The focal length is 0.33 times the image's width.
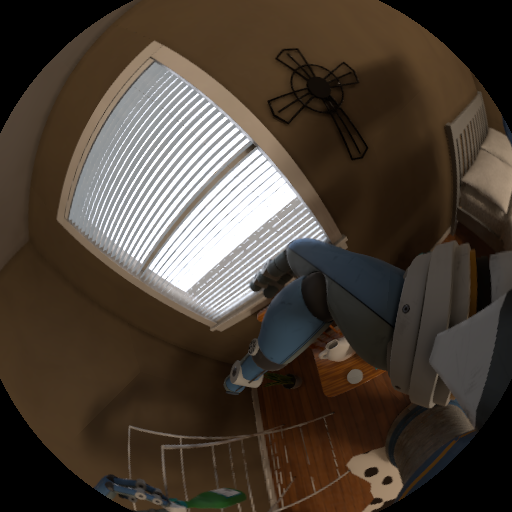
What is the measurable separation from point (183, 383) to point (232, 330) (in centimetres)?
61.3

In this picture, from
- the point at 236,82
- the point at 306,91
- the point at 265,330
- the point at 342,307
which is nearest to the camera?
the point at 342,307

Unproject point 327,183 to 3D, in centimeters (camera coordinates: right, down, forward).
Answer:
(27.5, -27.9, 57.8)

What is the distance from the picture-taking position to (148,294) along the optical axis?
2.599ft

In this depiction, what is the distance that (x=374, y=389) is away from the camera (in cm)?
76.6

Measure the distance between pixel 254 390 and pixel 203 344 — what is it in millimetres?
835

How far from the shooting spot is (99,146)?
0.350m

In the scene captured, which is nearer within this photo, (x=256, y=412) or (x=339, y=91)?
(x=339, y=91)

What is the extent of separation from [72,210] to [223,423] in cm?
173.8

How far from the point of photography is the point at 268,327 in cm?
12.5

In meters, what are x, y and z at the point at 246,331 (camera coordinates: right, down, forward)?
(-0.065, 0.517, 1.092)

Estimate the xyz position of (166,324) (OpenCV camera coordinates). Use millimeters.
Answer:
(-594, 454, 965)

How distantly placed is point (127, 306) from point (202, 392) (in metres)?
0.875

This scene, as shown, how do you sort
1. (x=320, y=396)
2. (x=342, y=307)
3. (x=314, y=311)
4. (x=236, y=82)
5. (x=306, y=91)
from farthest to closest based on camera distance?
(x=320, y=396)
(x=306, y=91)
(x=236, y=82)
(x=314, y=311)
(x=342, y=307)

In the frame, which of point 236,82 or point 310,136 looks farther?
point 310,136

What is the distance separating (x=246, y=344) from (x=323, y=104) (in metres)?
1.504

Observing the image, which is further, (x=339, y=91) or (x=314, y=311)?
(x=339, y=91)

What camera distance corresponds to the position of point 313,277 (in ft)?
0.378

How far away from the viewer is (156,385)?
787 mm

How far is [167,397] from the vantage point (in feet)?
2.548

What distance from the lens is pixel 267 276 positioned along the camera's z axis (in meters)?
0.262

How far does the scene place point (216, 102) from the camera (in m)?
0.365

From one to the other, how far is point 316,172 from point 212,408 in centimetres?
167.3
